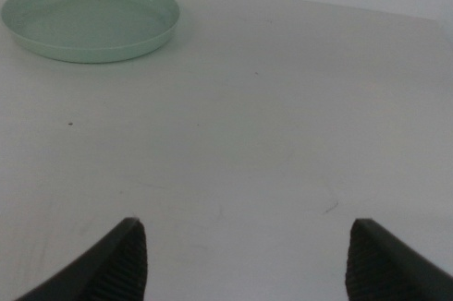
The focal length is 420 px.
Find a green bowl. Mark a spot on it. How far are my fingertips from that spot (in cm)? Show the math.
Where the fingertips would meet: at (251, 245), depth ≈ 11.9 cm
Green bowl: at (91, 18), depth ≈ 48.3 cm
Ahead = object depth - fingertip depth = 48.3 - 11.9 = 36.4 cm
Right of the fingertips ≈ -16.4 cm
Down from the fingertips ≈ -16.5 cm
Distance = √(ahead² + right² + down²) = √(36.4² + (-16.4)² + (-16.5)²) = 43.2 cm
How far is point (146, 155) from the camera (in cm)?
31.7
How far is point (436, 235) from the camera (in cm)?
28.3
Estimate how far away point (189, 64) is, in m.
0.430
